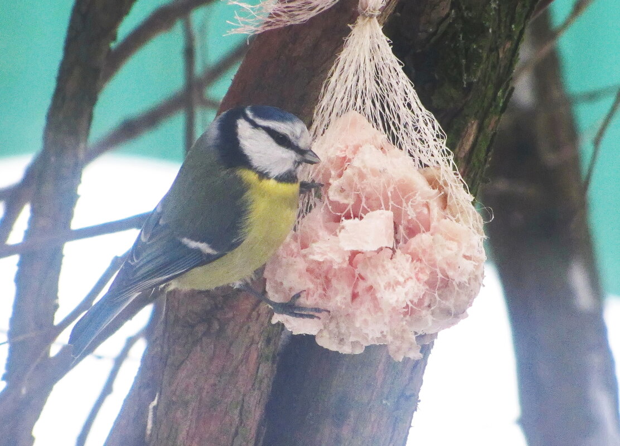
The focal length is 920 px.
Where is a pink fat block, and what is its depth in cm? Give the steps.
Position in the image: (378, 248)
Edges: (361, 116), (393, 357)
Span in the image = √((393 - 361)² + (357 - 116)²) = 243 px
Physical span ≈ 7.5 cm
Depth = focal length · physical span / span in the image = 920 · 7.5 / 243 = 28.4 cm
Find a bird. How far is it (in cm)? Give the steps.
Position in the image: (216, 216)
Edges: (78, 359), (303, 124)
Span in the image = √((303 - 78)² + (359 - 124)²) = 325 px
Physical span ≈ 11.5 cm
Depth = focal length · physical span / span in the image = 920 · 11.5 / 325 = 32.6 cm
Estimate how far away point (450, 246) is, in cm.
27.2
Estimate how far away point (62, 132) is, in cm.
37.1
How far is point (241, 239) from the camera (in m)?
0.319
